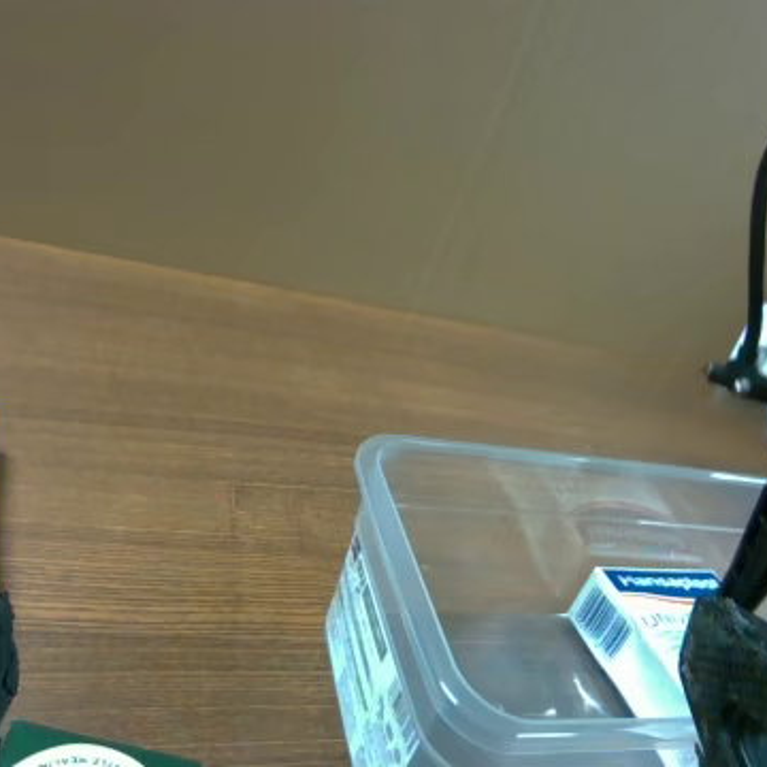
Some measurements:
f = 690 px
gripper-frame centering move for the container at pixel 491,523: 6.3 cm to the right; 12.1 cm down
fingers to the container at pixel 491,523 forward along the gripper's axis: 18.3 cm
